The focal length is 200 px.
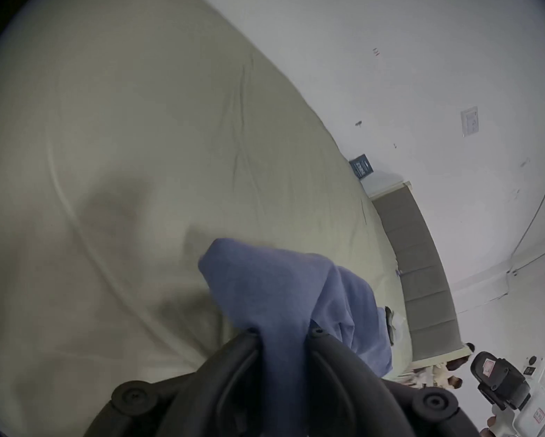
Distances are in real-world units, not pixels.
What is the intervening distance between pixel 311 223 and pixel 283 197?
0.260 feet

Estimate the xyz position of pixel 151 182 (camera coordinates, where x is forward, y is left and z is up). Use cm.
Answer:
(13.7, 9.6, 3.0)

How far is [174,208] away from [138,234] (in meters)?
0.038

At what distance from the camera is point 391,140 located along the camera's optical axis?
3.480ft

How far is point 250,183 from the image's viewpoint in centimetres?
23.9

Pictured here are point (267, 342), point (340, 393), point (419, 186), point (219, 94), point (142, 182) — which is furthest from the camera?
point (419, 186)

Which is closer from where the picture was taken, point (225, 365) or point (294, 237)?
point (225, 365)

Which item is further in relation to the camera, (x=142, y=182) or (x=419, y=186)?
(x=419, y=186)

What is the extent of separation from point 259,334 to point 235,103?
0.319 metres

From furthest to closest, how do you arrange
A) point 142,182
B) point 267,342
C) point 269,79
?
point 269,79 > point 142,182 > point 267,342

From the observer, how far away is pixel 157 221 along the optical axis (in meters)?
0.132

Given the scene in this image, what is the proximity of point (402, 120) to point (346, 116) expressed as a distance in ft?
1.178

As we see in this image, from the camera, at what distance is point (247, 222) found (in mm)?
209

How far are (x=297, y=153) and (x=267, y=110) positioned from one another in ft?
0.372

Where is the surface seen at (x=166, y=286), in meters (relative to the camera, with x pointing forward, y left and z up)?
(0.118, 0.074, -0.044)

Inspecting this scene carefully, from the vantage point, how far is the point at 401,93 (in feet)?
2.652

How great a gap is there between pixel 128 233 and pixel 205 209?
7.3 cm

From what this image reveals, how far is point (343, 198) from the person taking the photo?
0.591 metres

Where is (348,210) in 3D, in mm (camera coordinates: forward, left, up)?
(589, -236, 27)

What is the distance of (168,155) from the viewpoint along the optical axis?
0.158m

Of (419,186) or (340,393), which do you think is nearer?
(340,393)

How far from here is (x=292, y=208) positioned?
0.300 meters

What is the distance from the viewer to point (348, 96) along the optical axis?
89.7cm
